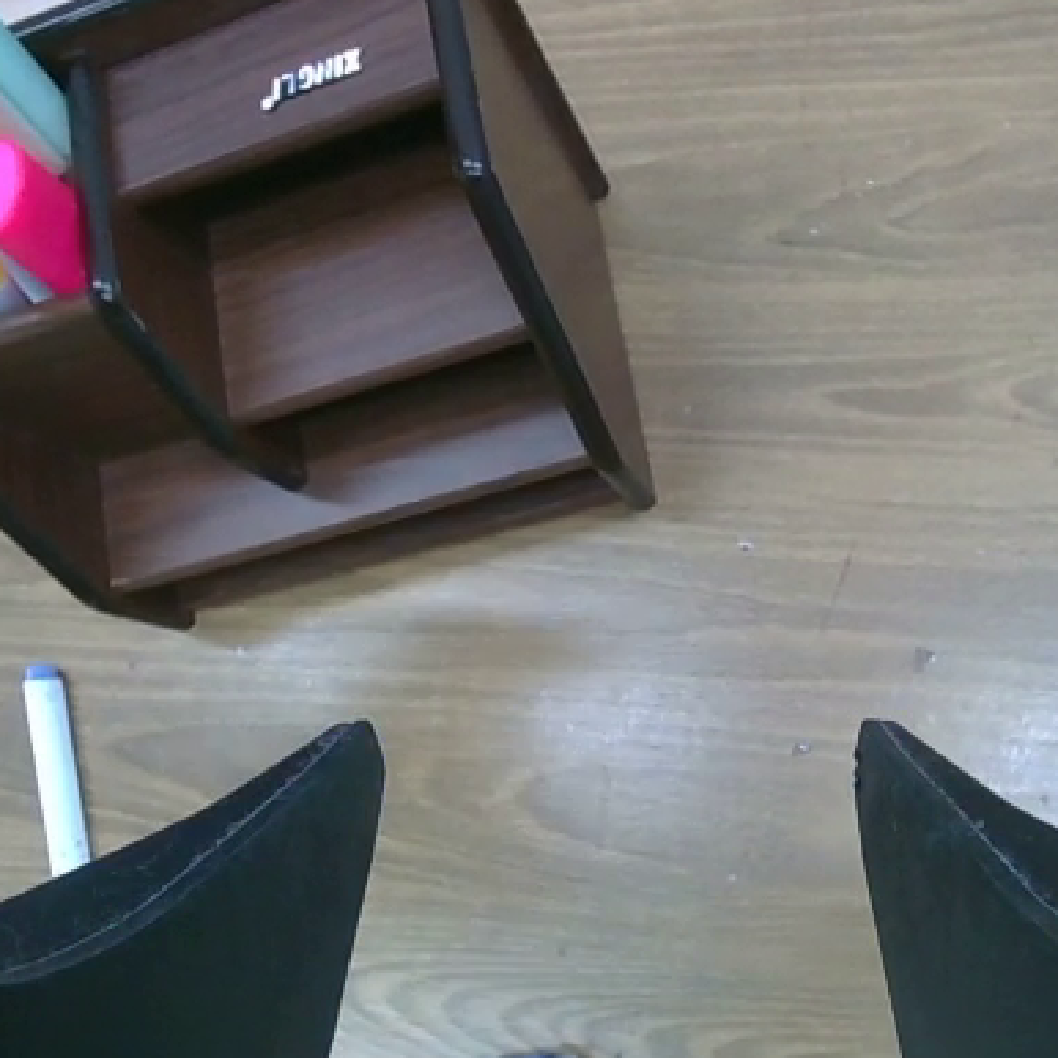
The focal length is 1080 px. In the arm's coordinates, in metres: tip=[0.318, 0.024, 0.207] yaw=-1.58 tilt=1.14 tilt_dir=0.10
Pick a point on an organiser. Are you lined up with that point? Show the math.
Organiser: pixel (363, 272)
Where the gripper would land, going straight down: (787, 825)
Offset right in the picture ≈ -0.102 m
Offset up in the picture ≈ 0.150 m
Picture right, in the arm's axes = (cos(yaw), sin(yaw)) = (cos(-1.58), sin(-1.58)) = (-0.009, -1.000)
Picture up, in the arm's axes = (-sin(yaw), cos(yaw)) = (1.000, -0.009)
Move = offset right × picture right + offset up × picture up = -0.102 × (-0.009, -1.000) + 0.150 × (1.000, -0.009) = (0.151, 0.101) m
New position = tip + move = (0.318, 0.024) + (0.151, 0.101) = (0.469, 0.125) m
Distance to move = √(0.151² + 0.101²) = 0.182 m
Lined up (within 0.02 m)? 0.182 ≥ 0.02, so no
